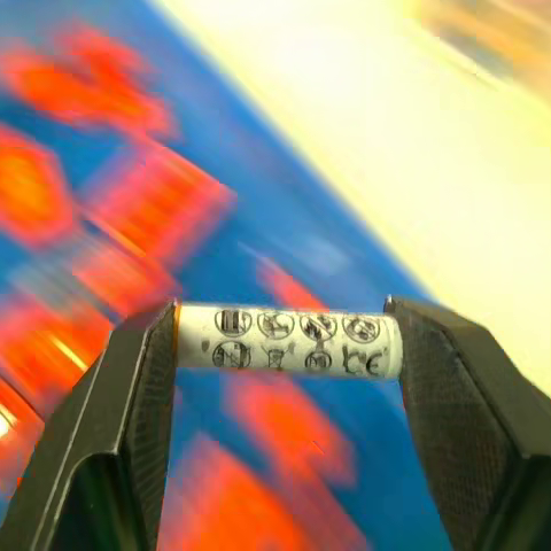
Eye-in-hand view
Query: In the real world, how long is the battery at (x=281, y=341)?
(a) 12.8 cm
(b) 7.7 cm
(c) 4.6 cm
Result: c
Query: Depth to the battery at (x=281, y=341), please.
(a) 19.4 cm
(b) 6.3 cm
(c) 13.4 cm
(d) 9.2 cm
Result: d
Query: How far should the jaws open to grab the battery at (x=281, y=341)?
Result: 1.3 cm
